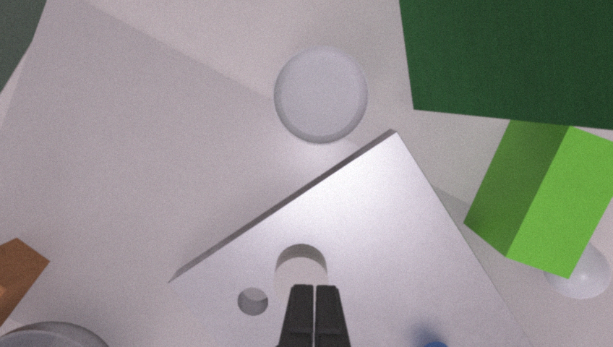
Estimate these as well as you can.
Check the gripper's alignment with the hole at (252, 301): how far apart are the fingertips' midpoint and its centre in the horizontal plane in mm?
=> 63 millimetres
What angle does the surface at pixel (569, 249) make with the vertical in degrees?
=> 90 deg
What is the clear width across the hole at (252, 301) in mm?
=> 20 millimetres
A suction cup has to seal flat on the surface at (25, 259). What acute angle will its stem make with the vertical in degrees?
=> 90 deg
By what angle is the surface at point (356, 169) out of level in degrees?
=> 0 deg
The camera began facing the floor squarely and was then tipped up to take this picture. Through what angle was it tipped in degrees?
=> 11 deg
